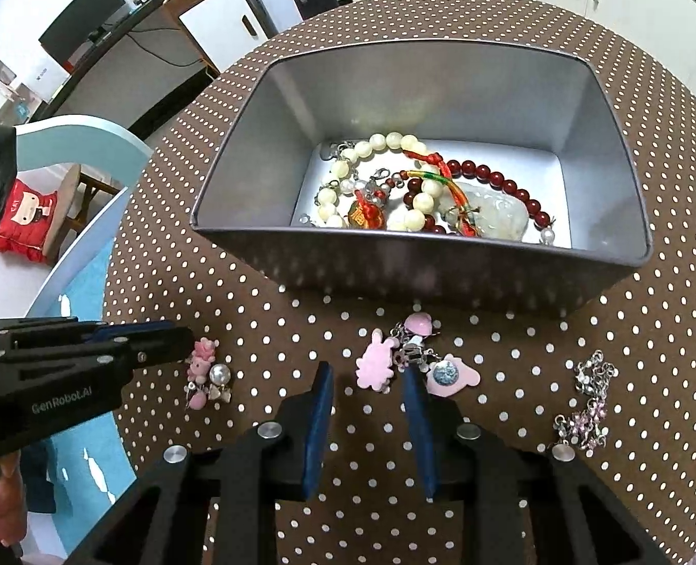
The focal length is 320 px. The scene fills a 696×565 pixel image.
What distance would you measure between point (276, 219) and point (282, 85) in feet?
0.228

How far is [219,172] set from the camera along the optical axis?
110 millimetres

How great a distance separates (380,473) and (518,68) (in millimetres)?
185

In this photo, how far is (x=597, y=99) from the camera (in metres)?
0.076

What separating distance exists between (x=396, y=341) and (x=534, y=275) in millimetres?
68

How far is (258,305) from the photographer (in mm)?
160

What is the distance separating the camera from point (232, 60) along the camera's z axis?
3.605ft

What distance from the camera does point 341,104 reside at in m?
0.148

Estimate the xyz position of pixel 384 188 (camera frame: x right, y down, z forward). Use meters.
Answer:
(0.017, -0.045, 0.147)

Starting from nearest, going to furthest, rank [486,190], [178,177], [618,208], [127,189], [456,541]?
[618,208], [456,541], [486,190], [178,177], [127,189]

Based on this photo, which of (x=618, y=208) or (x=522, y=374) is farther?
(x=522, y=374)

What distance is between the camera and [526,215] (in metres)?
0.126

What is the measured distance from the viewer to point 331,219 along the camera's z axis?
15.5 cm

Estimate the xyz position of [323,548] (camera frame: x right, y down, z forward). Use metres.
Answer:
(-0.014, 0.127, 0.112)

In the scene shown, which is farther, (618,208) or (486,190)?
(486,190)

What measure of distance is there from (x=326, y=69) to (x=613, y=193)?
13.1 centimetres

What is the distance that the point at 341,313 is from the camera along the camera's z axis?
0.146 meters

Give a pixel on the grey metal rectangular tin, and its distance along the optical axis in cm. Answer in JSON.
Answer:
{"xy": [419, 272], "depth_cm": 9.7}
